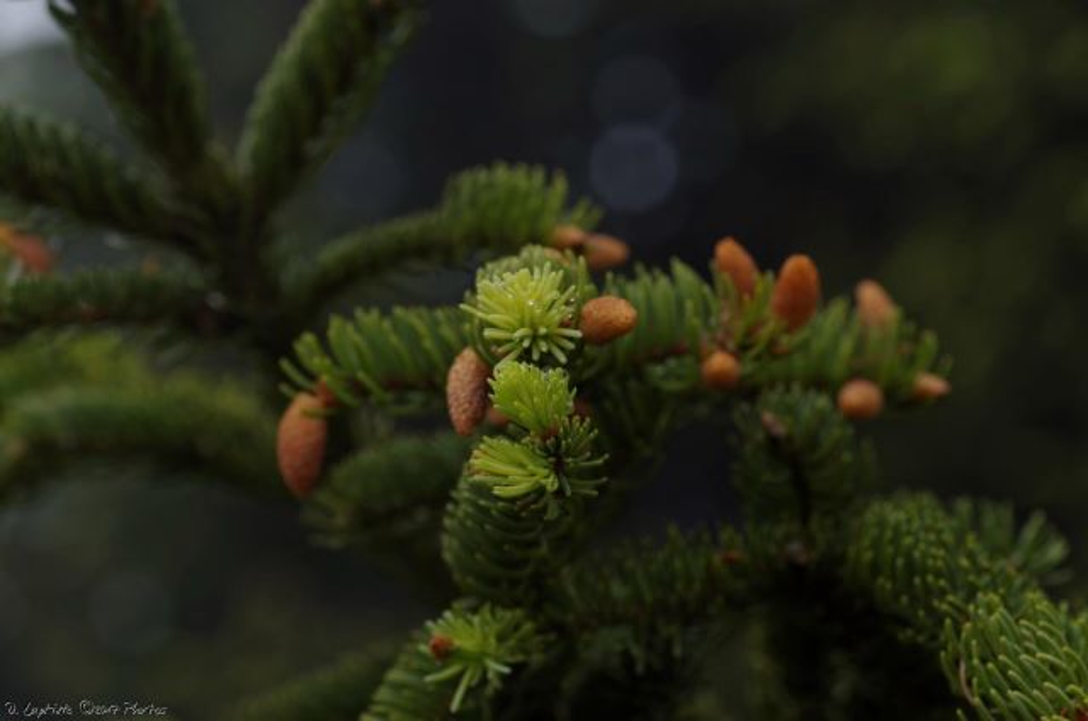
Question: Distance of the small brown cone at 301,444 from the lens? Roughly is fine. Tell me briefly.
Answer: Maybe 36 centimetres.

Question: Find the distance between the spruce branch at 453,225 and the camera. Roughly is fine. Answer in a sentence.
Answer: It's about 41 centimetres away.

Question: What depth would a depth sensor at the camera report for pixel 240,257? Roughly is fine. Tell me briefly.
Answer: Somewhere near 44 centimetres.

Question: How far is pixel 41,223 from where the picture was taken? Roughly is fine. Answer in a sentence.
Answer: I'd estimate 41 centimetres.

Question: I'd like the distance from the camera to pixel 211,278. Roughly is fine. Tell me briefly.
Answer: About 44 centimetres.

Question: What's the distance between the spruce branch at 453,225 and the small brown cone at 301,444? Roughly is fine. Tell me briefly.
Answer: 8 centimetres

Question: What is the distance between the camera and pixel 830,597? Roughly is fine. Tell me briefly.
Answer: Around 37 centimetres.

